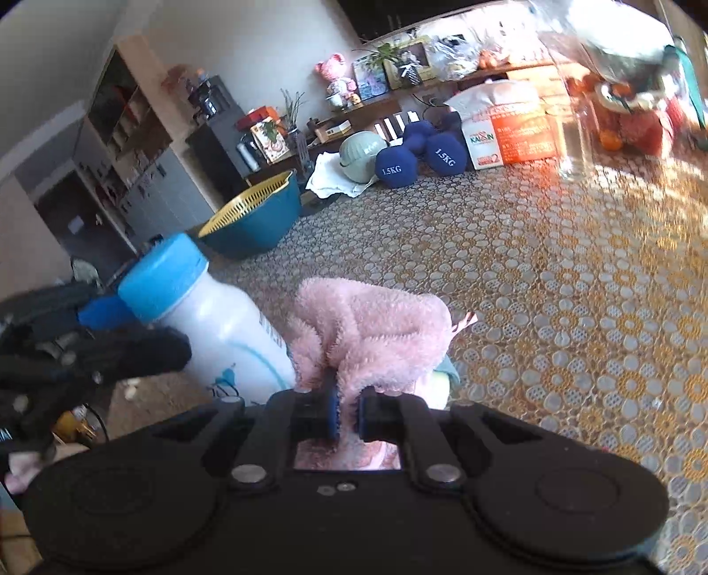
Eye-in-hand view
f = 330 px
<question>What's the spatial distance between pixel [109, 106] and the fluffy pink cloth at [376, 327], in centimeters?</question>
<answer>approx 412.6 cm</answer>
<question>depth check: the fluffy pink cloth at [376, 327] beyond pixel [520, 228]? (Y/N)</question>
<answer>N.</answer>
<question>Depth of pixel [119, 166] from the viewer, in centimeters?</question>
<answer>Close to 321.0 cm.</answer>
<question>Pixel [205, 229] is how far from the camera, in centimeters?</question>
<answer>Maybe 51.4 cm.</answer>
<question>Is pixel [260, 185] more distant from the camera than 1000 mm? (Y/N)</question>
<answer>N.</answer>
